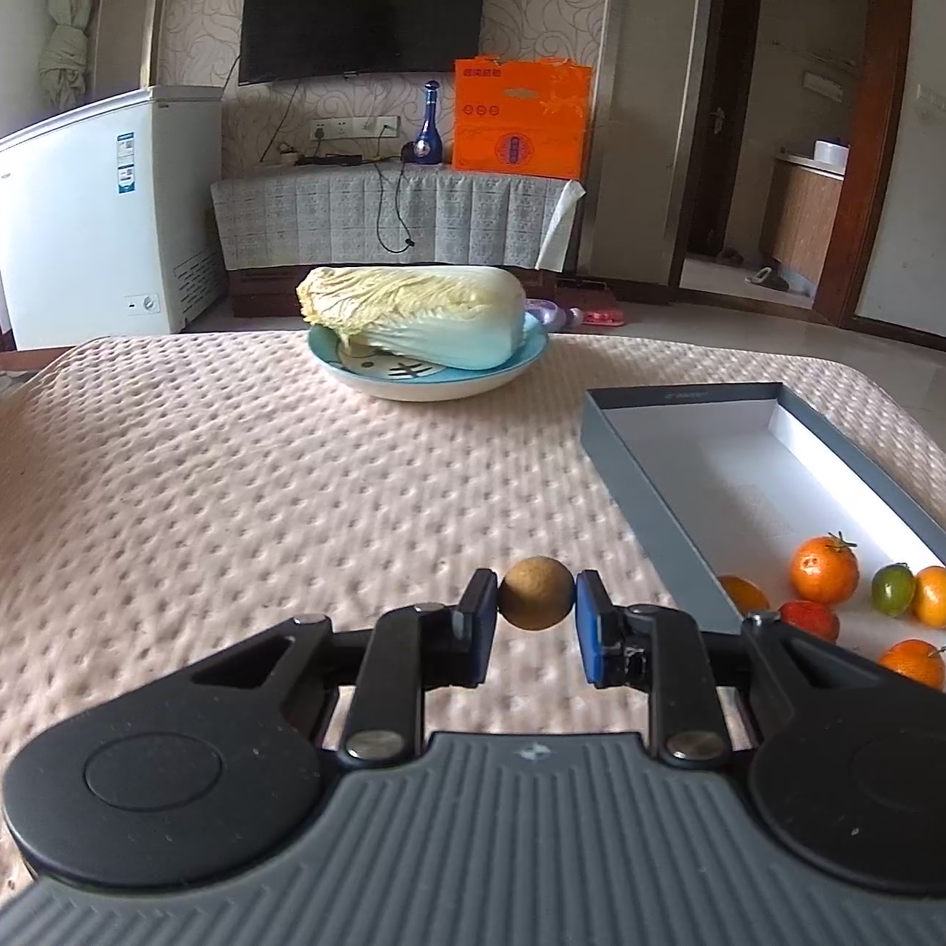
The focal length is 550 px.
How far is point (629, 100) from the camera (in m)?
1.716
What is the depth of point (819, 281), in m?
2.478
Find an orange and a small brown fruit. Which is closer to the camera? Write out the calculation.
Orange: pixel (940, 596), depth ~ 23.5 cm
Small brown fruit: pixel (536, 592), depth ~ 13.9 cm
Compare the depths: 13.9 < 23.5
Answer: small brown fruit
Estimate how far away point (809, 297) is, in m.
2.713
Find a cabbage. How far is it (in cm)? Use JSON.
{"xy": [459, 316], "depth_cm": 40.0}
